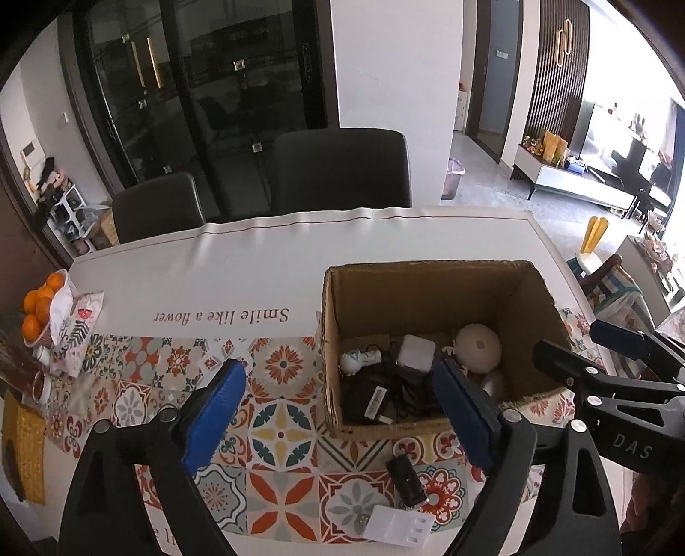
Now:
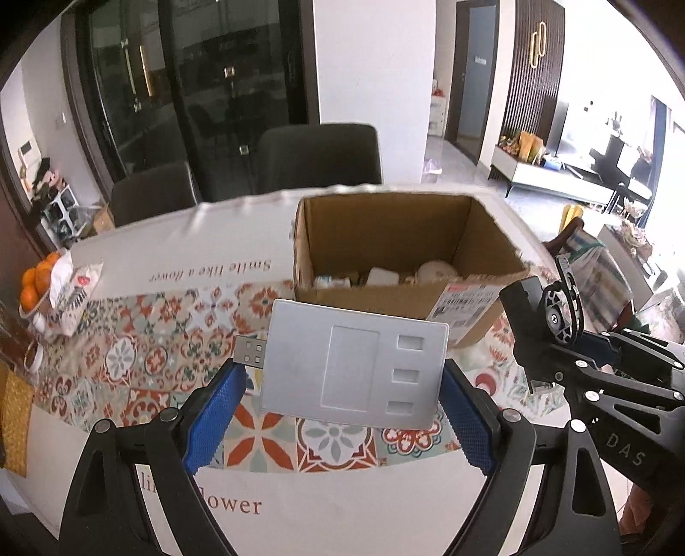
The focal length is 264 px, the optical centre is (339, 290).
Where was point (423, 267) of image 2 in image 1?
[462, 334]
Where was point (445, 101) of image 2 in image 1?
[466, 94]
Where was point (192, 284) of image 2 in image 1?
[201, 332]
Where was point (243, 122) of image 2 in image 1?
[255, 118]
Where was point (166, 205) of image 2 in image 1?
[170, 221]
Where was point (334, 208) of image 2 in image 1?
[368, 280]
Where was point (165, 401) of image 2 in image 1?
hidden
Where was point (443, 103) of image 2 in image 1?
[464, 97]
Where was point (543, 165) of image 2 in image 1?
[566, 168]
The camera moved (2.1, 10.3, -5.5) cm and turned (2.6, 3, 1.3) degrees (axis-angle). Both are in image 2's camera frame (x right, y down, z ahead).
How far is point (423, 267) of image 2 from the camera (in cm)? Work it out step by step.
In image 1: (462, 334)
Lens distortion: too large to triangulate
Estimated depth ~ 37.3 cm
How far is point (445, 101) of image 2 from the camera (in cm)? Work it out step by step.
In image 1: (466, 94)
Lens distortion: too large to triangulate
Estimated depth ~ 258.7 cm
